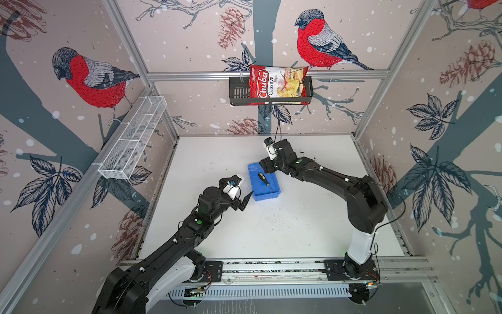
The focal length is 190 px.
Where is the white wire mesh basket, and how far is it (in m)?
(122, 159), 0.717 m
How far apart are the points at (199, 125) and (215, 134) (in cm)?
11.6
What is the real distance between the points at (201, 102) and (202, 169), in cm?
38.7
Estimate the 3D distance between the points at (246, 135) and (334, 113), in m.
0.564
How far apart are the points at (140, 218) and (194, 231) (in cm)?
50.8
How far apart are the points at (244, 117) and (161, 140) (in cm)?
51.2
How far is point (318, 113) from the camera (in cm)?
116.3
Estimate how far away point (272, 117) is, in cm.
118.5
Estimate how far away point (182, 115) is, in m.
1.164
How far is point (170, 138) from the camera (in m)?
1.243
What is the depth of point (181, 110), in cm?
113.0
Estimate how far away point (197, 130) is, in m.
1.247
